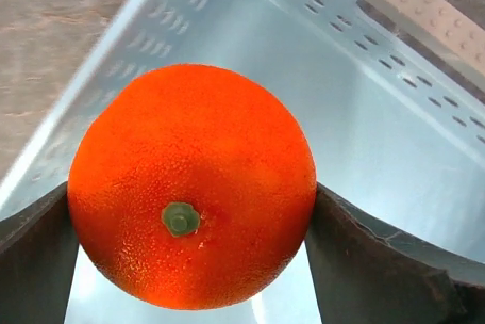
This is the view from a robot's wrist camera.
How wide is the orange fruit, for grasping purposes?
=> 69 mm.
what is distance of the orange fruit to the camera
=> 110 mm.
